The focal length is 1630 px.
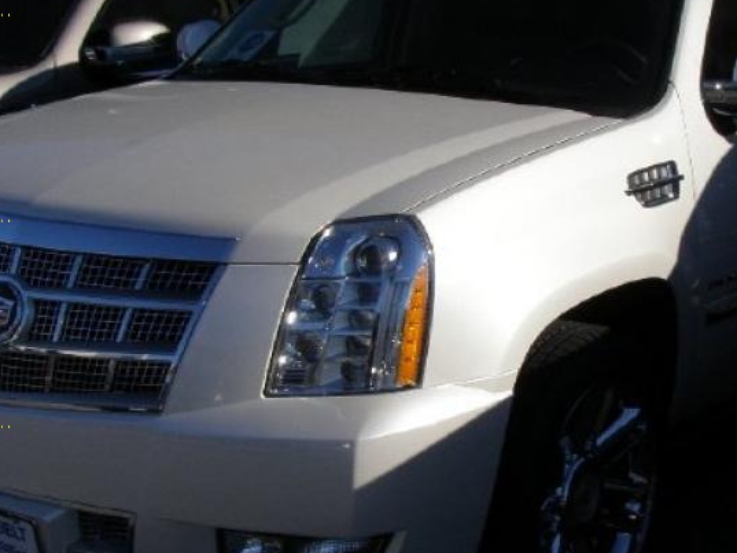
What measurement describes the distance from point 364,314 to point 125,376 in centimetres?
53

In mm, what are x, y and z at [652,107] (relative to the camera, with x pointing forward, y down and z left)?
(4256, -443, -746)

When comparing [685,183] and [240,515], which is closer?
[240,515]

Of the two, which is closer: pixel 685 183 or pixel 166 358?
pixel 166 358

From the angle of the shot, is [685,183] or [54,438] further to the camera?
[685,183]

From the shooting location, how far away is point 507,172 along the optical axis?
12.1 feet

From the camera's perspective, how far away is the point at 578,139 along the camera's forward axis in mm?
3950

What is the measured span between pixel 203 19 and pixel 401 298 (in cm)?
375

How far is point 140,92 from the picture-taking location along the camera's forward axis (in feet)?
15.8

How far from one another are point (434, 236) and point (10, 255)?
97cm

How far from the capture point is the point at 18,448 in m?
3.51

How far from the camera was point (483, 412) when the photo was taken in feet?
11.3

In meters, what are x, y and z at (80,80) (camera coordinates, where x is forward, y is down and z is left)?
(6.31, -0.75, 1.11)

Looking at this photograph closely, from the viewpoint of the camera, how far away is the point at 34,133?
4263 millimetres

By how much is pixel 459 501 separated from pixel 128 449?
695mm

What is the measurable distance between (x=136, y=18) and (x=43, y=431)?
137 inches

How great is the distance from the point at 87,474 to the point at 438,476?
0.73 metres

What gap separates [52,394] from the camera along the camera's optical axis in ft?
11.6

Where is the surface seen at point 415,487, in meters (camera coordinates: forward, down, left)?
(3.33, 0.43, -0.10)

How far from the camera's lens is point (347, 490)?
3.26 m

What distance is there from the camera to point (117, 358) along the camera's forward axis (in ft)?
11.3
